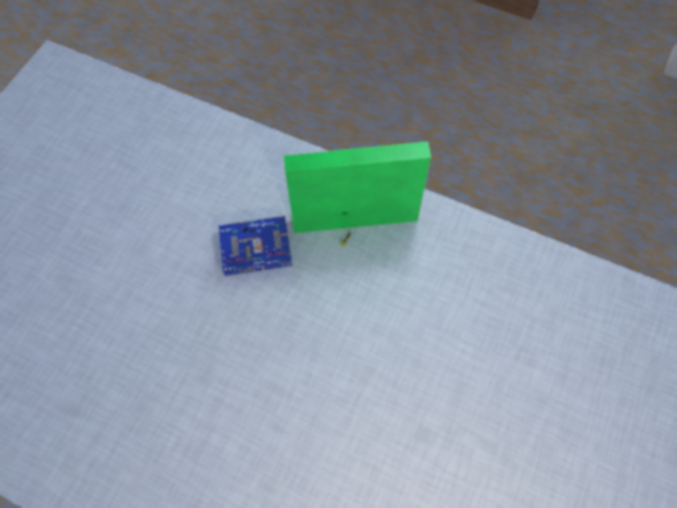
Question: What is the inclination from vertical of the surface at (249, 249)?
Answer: approx. 90 degrees

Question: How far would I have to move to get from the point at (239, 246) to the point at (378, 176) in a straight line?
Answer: approx. 10.4 inches

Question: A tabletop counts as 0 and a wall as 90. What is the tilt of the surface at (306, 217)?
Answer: approx. 90 degrees

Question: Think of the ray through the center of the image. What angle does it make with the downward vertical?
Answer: approx. 26 degrees

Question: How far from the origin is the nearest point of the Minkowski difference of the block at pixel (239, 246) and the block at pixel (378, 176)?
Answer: approx. 0.4 inches

